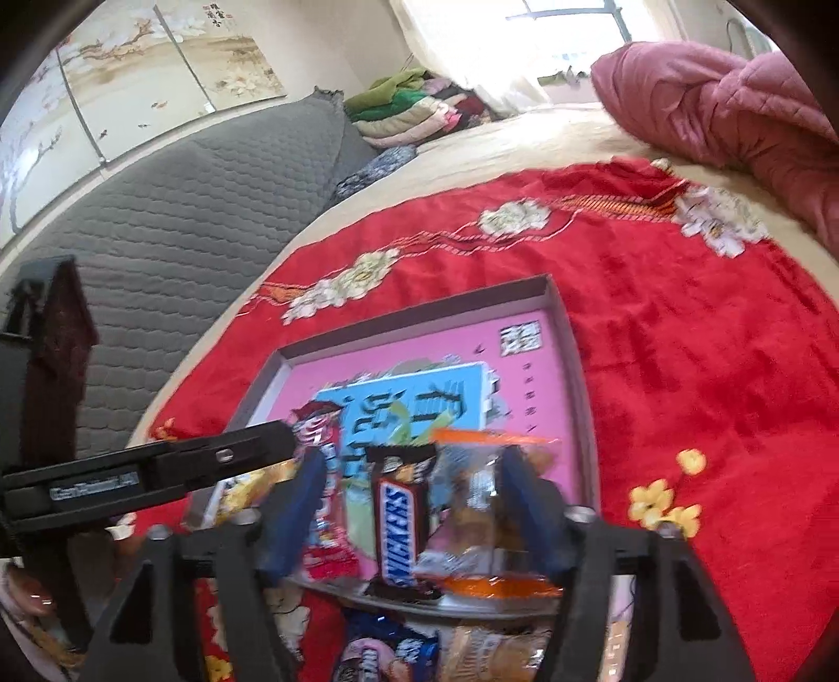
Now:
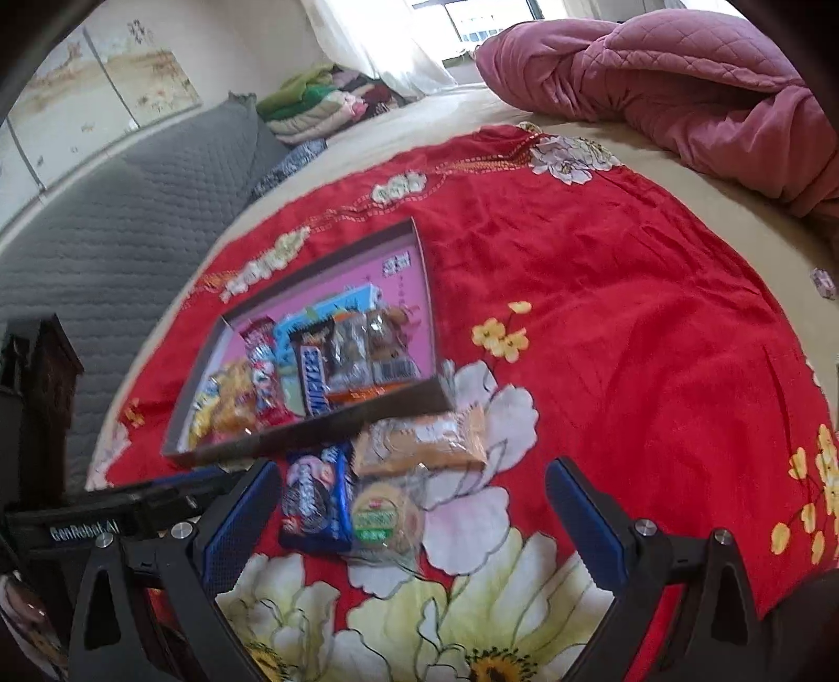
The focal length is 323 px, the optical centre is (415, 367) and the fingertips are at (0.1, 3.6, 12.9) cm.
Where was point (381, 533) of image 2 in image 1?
out of view
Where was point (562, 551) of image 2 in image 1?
out of view
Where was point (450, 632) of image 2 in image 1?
out of view
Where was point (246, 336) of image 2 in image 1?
[303, 418]
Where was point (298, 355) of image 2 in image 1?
[375, 487]
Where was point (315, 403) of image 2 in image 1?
[395, 570]
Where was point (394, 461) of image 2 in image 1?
out of view
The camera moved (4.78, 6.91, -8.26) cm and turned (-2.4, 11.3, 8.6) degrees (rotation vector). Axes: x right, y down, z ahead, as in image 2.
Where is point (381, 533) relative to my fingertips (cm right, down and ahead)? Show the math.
Same point in image 1: out of view, so can't triangulate
Depth by eye ≈ 14.5 cm
Right of the camera ≈ -1.7 cm
Down from the camera ≈ 8.3 cm
Offset = (right, down, depth) - fingertips = (-1.7, 8.3, 14.5) - (0.1, 3.6, 12.9) = (-1.8, 4.7, 1.6) cm
Between the fingers? no
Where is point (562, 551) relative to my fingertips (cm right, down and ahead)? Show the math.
Same point in image 1: out of view, so can't triangulate
Depth by eye ≈ 11.4 cm
Right of the camera ≈ 6.4 cm
Down from the camera ≈ 8.1 cm
Offset = (right, down, depth) - fingertips = (6.4, 8.1, 11.4) - (0.1, 3.6, 12.9) = (6.3, 4.5, -1.5) cm
Between the fingers? no
